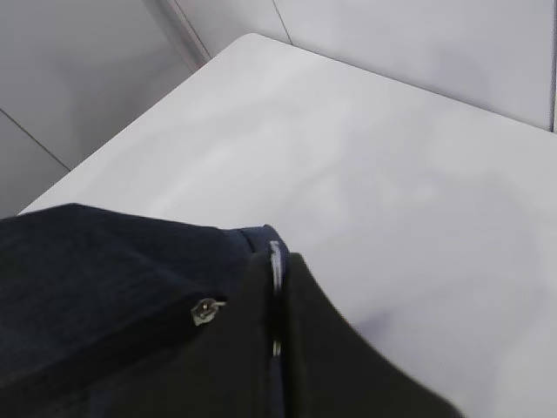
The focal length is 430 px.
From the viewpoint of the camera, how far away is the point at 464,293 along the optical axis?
0.321 meters

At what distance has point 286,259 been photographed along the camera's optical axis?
0.364ft

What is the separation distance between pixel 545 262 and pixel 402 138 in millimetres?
181

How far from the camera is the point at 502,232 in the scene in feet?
1.111

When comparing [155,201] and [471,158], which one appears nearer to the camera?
[471,158]

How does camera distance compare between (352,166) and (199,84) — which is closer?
(352,166)

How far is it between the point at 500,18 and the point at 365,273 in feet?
0.751

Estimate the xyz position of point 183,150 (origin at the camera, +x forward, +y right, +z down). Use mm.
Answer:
(597, -136, -60)

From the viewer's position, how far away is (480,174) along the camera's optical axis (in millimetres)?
379

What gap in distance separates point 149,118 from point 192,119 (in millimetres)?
100

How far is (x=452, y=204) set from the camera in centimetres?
37.2

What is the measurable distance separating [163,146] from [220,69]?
0.560 feet

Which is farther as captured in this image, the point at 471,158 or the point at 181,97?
the point at 181,97

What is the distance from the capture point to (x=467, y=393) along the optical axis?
0.922 feet

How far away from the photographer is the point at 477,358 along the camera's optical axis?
0.291 metres

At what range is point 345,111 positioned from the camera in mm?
506

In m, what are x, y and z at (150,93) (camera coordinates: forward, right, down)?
(0.948, -0.286, -0.220)

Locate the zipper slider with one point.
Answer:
[204, 310]
